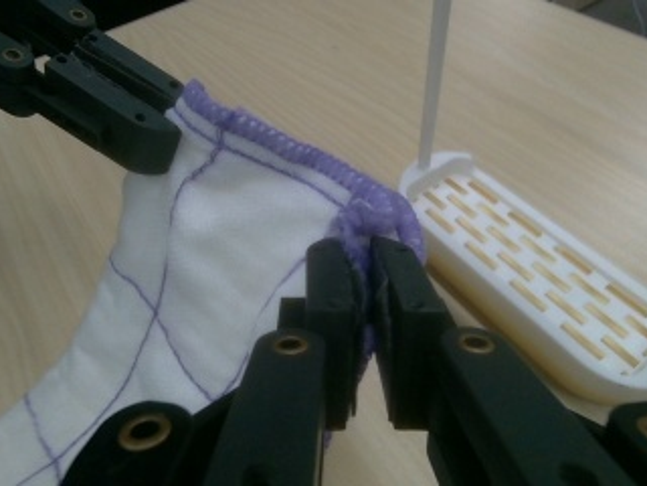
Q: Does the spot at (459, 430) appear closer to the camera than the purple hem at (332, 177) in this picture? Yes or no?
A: yes
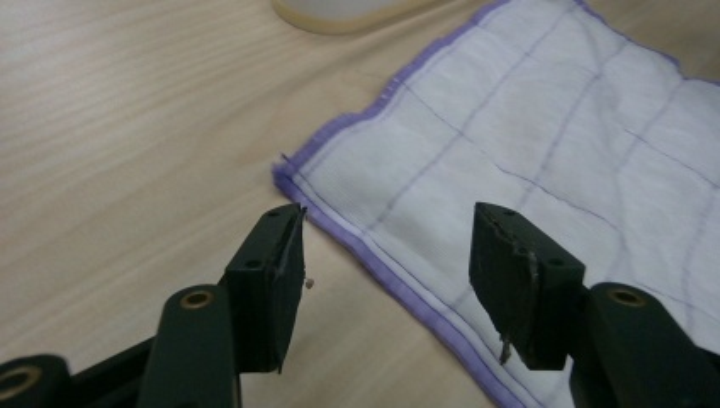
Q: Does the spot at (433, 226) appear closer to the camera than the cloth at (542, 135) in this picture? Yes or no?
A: yes
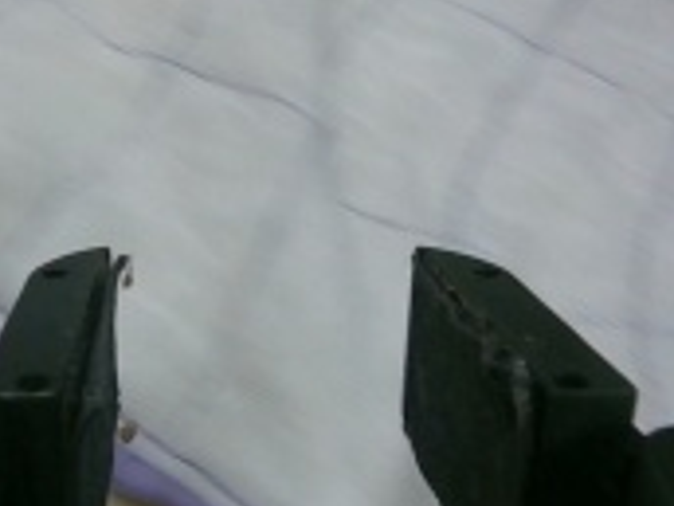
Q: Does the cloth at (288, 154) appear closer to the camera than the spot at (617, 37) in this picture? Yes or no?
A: yes
